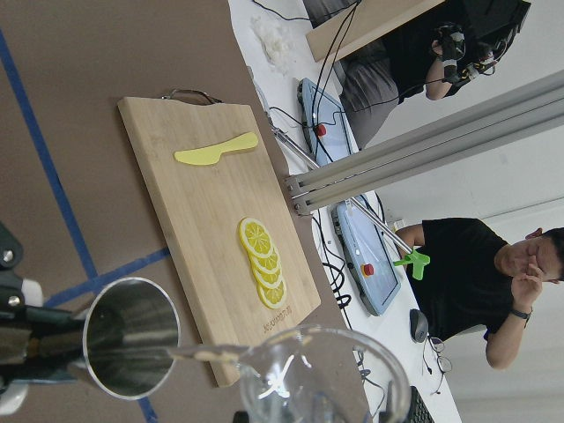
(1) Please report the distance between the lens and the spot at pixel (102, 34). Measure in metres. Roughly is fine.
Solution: Roughly 0.46m.
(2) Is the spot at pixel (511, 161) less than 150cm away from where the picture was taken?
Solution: No.
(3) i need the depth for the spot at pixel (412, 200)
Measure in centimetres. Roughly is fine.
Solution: Roughly 251cm.
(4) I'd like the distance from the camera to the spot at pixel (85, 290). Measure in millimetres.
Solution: Roughly 355mm.
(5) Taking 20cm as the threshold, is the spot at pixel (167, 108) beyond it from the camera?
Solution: Yes.
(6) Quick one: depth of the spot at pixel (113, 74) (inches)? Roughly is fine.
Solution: I'd estimate 18in.
